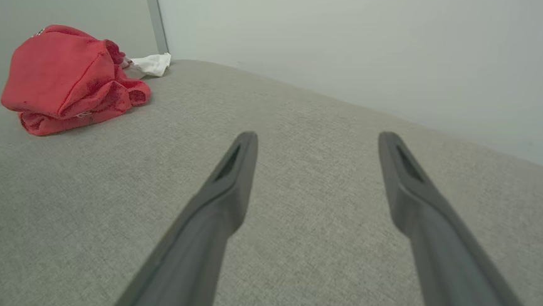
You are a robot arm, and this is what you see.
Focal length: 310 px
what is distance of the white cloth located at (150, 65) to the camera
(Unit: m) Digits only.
0.487
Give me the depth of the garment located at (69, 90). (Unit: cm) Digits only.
31.6
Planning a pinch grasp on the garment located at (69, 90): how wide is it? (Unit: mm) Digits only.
143
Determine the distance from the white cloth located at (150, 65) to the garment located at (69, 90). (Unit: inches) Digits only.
7.1
